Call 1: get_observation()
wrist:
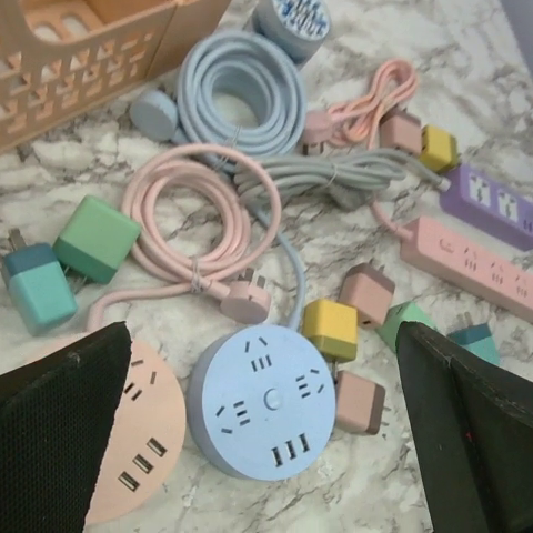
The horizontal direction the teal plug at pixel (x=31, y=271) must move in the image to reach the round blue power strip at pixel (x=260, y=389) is right.
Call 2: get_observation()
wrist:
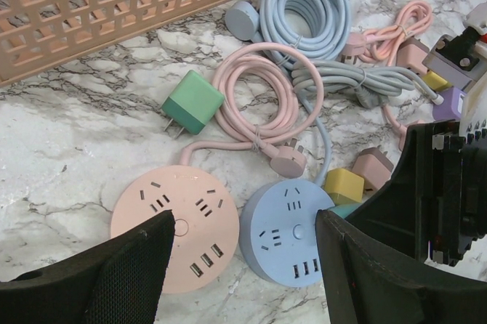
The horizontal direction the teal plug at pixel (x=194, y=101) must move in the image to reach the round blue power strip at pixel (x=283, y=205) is right.
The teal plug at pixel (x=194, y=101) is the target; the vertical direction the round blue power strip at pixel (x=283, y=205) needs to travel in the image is up.
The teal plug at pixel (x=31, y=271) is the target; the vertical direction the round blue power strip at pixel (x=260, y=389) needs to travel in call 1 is up.
